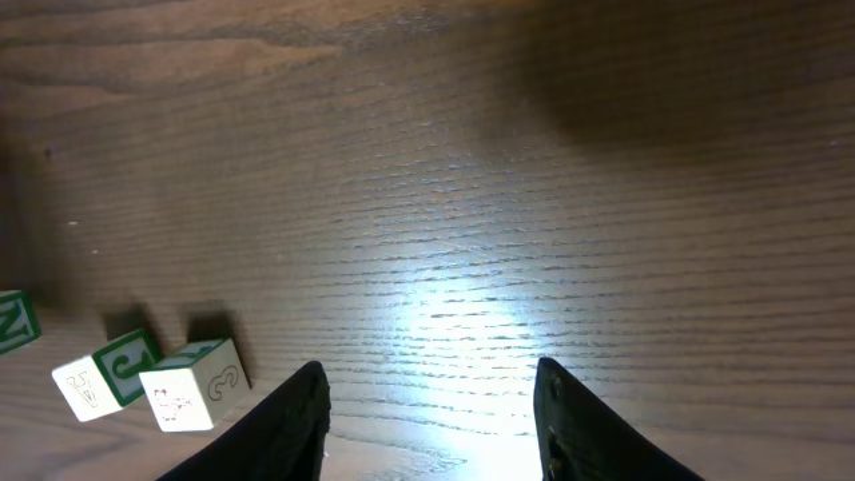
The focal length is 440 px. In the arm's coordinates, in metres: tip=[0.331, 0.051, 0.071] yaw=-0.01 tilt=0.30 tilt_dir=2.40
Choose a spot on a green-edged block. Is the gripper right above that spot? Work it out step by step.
Green-edged block: at (128, 356)
Where the gripper would land: (471, 280)
Gap right in the image ≈ -0.164 m
Gap up in the image ≈ -0.049 m
Image right, in the arm's axes = (cos(yaw), sin(yaw)) = (cos(-0.01), sin(-0.01)) = (1.000, -0.010)
Image up, in the arm's axes = (-sin(yaw), cos(yaw)) = (0.010, 1.000)
Move = gap right × image right + gap up × image up = -0.164 × (1.000, -0.010) + (-0.049) × (0.010, 1.000) = (-0.164, -0.047) m
New position = tip + move = (0.331, 0.051) + (-0.164, -0.047) = (0.167, 0.004) m
Length of the move = √((-0.164)² + (-0.047)²) = 0.171 m
Lined up (within 0.02 m)? 0.171 ≥ 0.02, so no
